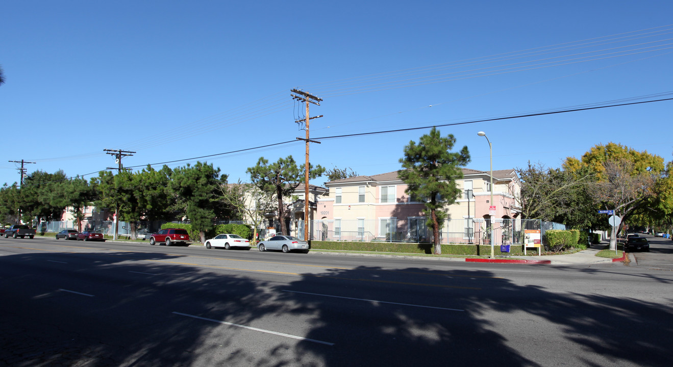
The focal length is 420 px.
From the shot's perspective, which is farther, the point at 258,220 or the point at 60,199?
the point at 60,199

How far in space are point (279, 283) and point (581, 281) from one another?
395 inches

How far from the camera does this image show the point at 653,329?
7.41 meters

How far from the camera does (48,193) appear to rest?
63.7m

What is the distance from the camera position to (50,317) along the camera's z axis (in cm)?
866

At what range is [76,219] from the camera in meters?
69.5

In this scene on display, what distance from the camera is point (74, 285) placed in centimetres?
1271

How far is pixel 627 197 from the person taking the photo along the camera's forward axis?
35031mm

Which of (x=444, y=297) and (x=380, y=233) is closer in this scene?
(x=444, y=297)

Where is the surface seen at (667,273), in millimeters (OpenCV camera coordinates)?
(13636, 3735, 17312)

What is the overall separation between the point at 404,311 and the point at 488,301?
7.94 feet

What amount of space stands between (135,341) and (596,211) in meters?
45.4

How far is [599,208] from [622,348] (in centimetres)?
4113

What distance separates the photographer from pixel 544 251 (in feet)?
96.2

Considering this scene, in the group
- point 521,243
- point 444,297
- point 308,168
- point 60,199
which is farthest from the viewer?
point 60,199

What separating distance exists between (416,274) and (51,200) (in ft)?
208

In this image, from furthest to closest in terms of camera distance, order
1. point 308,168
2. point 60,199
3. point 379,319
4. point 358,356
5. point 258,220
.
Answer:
1. point 60,199
2. point 258,220
3. point 308,168
4. point 379,319
5. point 358,356

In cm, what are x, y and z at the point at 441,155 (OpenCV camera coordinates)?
(717, -194, 2878)

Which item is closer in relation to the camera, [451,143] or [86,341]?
[86,341]

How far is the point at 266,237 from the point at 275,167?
32.3ft

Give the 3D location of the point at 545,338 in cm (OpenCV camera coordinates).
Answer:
(342, 254, 688)

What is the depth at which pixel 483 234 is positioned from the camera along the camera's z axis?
3189cm

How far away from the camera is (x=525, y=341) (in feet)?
21.9
